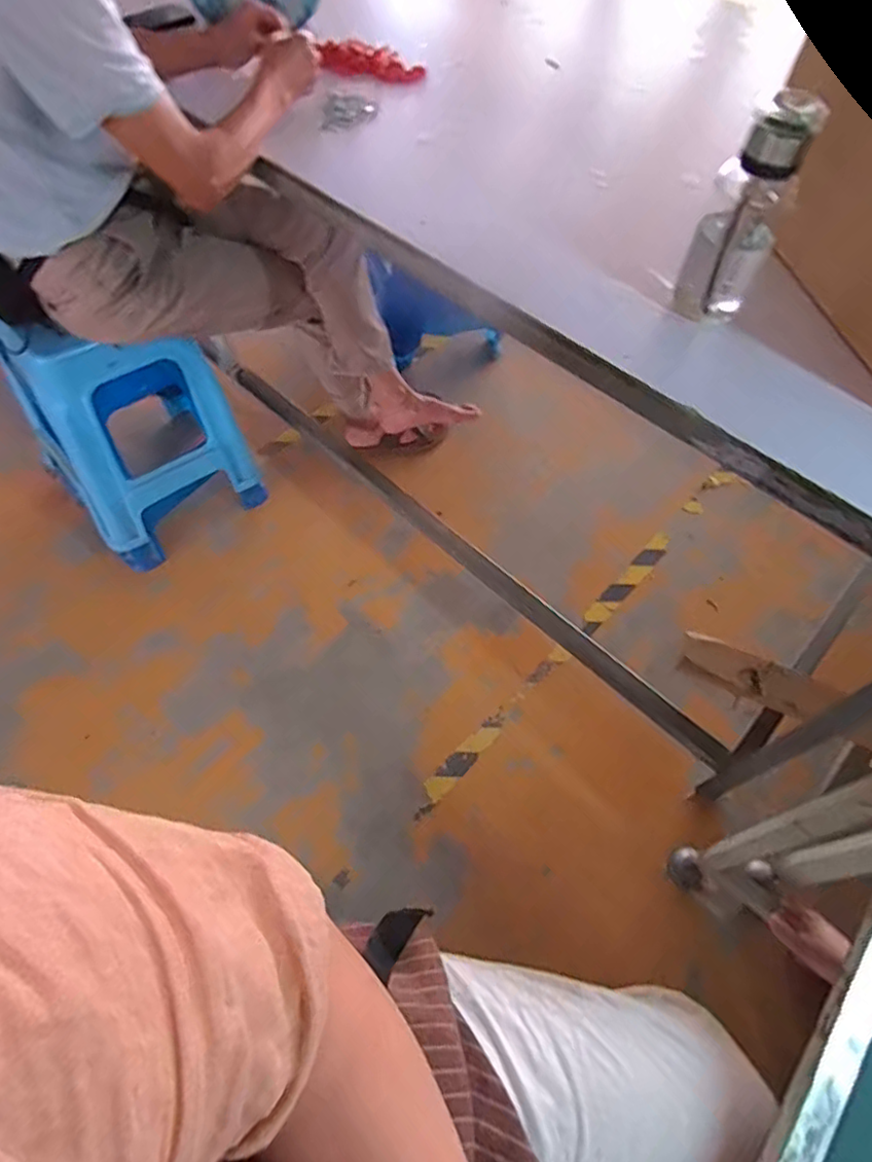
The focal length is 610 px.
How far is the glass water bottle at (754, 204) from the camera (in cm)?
70.5
